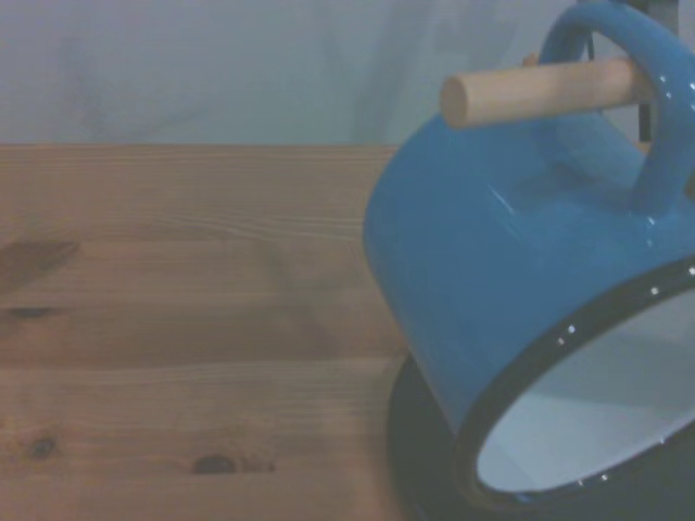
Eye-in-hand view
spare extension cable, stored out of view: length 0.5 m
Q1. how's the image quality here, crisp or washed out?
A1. Hazy, low contrast, a bit soft

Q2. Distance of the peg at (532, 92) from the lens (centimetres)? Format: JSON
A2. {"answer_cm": 12.3}

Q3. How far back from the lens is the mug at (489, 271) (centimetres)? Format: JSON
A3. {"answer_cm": 14.5}

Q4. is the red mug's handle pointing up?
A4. Handle's up, but the mug is blue

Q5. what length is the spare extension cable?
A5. 0.5 m

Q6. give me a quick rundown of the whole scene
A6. A blue mug with a dark rim and pale interior is tipped on its side on the right, with a light wooden peg through its handle. Something dark and round sits beneath it on a wooden tabletop with visible grain and knots. Behind the table is a plain pale grey-blue surface.

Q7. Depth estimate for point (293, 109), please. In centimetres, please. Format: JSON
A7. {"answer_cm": 79.7}

